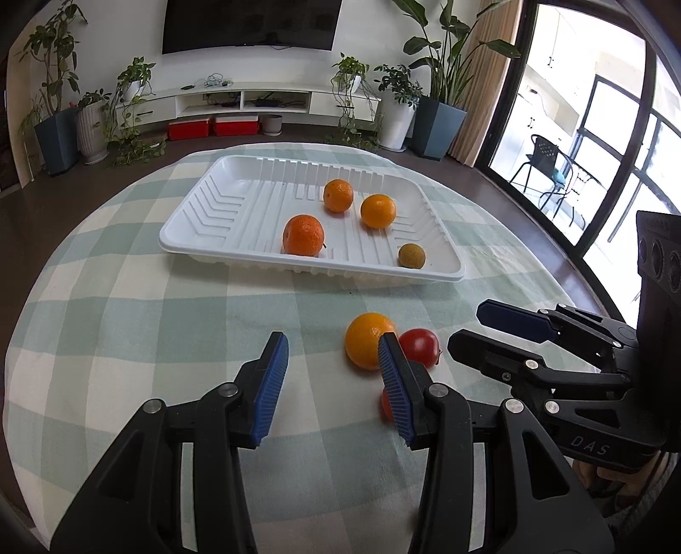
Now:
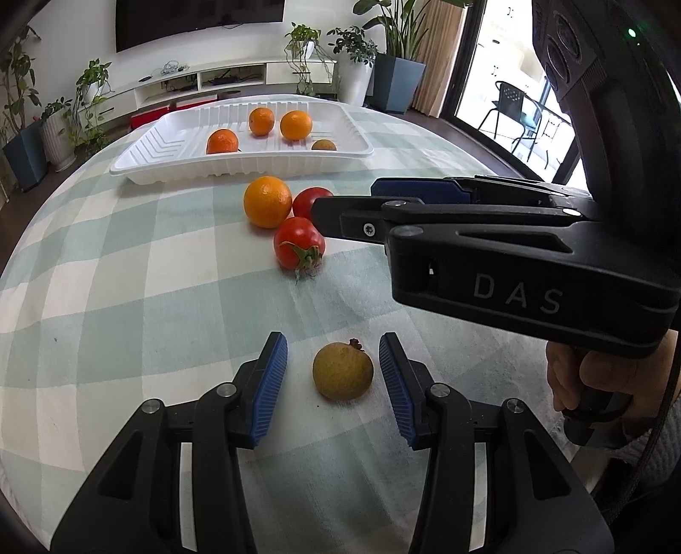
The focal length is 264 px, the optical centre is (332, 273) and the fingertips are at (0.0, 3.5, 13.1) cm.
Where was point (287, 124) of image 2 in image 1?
[370, 210]
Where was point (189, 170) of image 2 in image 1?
[265, 265]
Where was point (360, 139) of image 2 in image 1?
[448, 248]
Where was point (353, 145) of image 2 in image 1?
[441, 255]
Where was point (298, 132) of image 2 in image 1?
[380, 222]
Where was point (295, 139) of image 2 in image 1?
[375, 228]
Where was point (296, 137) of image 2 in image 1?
[376, 225]
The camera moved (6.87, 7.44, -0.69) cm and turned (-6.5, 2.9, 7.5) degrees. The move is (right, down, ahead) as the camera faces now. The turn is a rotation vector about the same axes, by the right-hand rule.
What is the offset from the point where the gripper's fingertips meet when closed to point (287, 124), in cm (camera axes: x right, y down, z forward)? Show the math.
Match in image 1: (370, 210)
Lens distortion: too large to triangulate
Depth ≈ 27.0 cm
Right of the camera ≈ -5.2 cm
Down from the camera ≈ -17.4 cm
Offset = (right, down, depth) - fingertips = (-5.2, -17.4, 27.0) - (0.0, 3.5, 13.1) = (-5.2, -20.9, 13.9) cm
Would the fingertips close on that exact spot? no
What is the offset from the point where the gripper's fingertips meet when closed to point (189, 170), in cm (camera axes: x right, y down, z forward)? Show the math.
Match in image 1: (265, 265)
Lens distortion: too large to triangulate
Depth ≈ 20.9 cm
Right of the camera ≈ -13.5 cm
Down from the camera ≈ -9.7 cm
Offset = (right, down, depth) - fingertips = (-13.5, -9.7, 20.9) - (0.0, 3.5, 13.1) = (-13.5, -13.2, 7.8) cm
Would the fingertips close on that exact spot? no
